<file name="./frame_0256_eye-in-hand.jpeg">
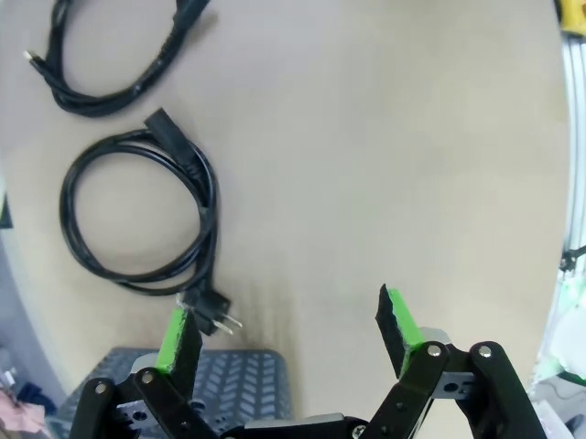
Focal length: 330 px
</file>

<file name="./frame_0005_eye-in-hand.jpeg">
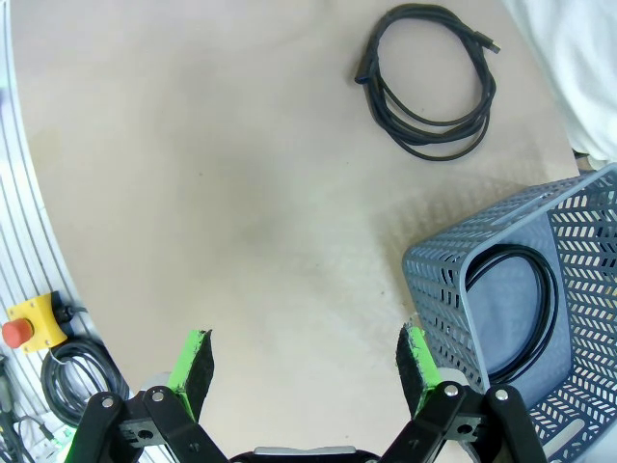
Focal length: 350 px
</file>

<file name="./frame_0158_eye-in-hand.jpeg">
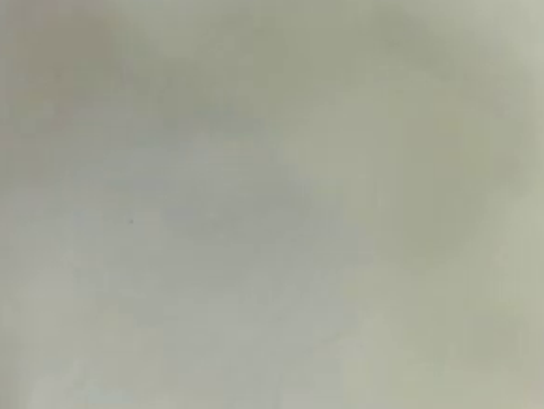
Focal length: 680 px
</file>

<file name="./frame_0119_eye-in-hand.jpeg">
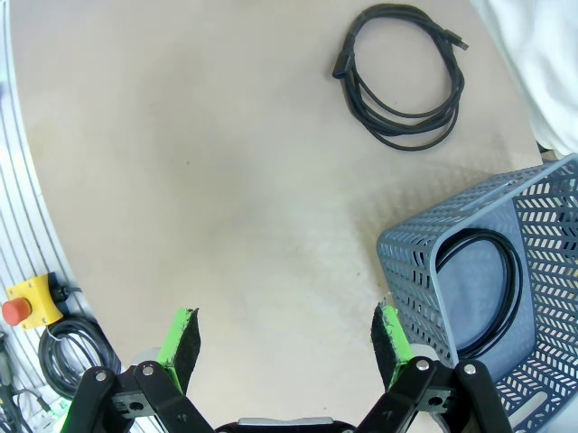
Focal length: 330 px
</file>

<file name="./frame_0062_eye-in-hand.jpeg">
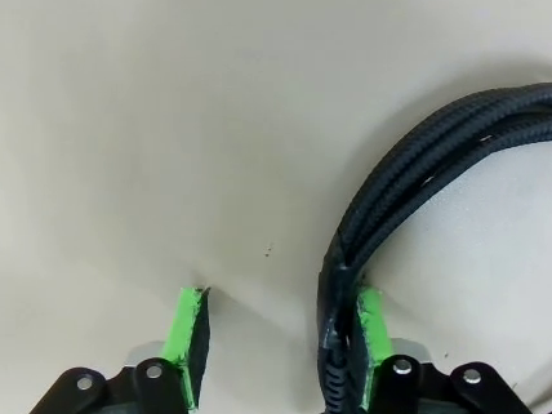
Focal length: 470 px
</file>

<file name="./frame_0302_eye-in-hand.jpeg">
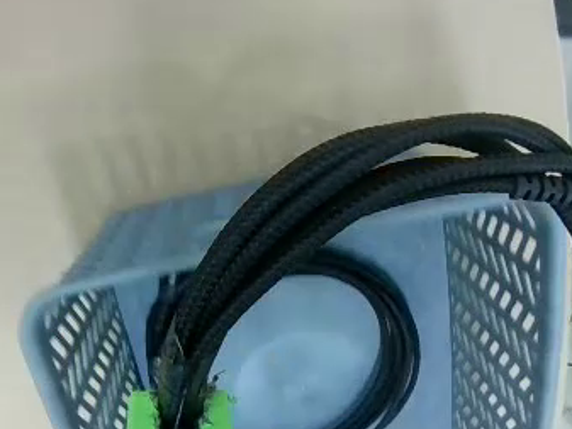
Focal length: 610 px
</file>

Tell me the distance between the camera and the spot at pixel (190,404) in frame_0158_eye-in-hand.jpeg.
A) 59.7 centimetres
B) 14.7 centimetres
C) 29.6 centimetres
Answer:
C
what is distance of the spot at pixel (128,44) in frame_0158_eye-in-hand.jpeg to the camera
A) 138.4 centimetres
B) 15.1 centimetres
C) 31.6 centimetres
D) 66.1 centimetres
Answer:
C
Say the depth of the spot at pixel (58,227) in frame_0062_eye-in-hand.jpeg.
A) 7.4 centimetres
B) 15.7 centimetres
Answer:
B
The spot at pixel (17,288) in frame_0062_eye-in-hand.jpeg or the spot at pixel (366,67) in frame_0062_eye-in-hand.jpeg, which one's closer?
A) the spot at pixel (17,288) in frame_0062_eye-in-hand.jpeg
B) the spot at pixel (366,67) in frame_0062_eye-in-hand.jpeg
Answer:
B
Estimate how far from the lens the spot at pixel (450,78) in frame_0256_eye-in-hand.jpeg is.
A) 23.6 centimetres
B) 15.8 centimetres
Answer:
A
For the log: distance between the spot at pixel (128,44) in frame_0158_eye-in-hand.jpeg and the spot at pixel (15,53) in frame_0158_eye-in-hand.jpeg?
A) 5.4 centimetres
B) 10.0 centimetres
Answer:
A
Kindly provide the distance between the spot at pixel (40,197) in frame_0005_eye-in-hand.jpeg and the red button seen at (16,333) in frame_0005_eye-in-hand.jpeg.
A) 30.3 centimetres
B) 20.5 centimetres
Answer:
B
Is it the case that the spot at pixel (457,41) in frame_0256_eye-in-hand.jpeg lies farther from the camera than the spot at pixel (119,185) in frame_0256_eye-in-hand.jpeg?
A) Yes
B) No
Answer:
B
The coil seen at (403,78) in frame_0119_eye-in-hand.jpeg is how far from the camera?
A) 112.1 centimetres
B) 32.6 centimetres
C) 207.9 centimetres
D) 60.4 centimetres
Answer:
B
